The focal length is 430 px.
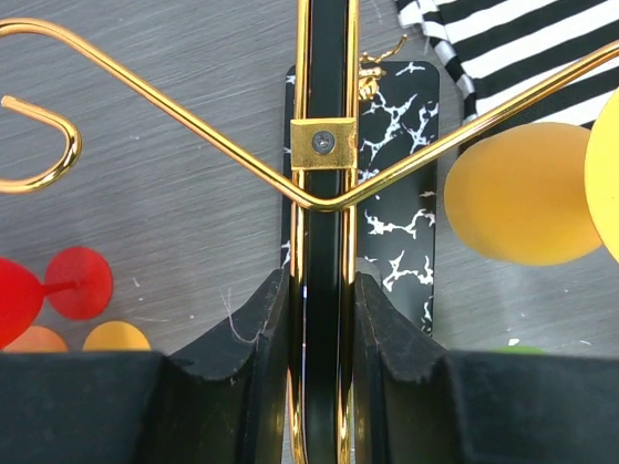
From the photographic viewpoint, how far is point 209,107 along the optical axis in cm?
42.9

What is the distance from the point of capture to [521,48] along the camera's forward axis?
383 millimetres

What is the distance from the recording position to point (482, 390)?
32 mm

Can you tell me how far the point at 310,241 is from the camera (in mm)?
132

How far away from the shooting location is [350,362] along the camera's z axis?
74 mm

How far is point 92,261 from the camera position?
1.455 ft

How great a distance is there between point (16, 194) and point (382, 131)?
1.245 ft

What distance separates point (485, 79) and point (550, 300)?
0.211 m

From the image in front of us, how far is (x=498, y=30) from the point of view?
1.263 ft

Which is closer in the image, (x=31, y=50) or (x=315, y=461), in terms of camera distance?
(x=315, y=461)

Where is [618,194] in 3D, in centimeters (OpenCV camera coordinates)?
(8.8, -1.1, 11.9)

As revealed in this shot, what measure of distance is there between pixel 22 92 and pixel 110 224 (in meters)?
0.167

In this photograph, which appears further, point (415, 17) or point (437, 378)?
point (415, 17)

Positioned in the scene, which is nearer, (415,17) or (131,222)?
(415,17)

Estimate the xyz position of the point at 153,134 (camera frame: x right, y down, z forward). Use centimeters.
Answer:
(-15.5, -9.7, 43.7)

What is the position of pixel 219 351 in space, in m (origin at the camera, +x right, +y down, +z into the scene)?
(-0.015, 0.021, 0.075)

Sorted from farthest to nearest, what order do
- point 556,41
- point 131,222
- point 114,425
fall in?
1. point 131,222
2. point 556,41
3. point 114,425

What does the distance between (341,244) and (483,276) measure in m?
0.309

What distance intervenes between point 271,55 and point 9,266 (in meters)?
0.288

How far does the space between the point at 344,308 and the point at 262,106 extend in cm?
34.9

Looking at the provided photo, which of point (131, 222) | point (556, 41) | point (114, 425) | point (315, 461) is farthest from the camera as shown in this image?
point (131, 222)

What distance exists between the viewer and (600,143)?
0.119 metres

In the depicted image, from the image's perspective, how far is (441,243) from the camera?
40.2cm
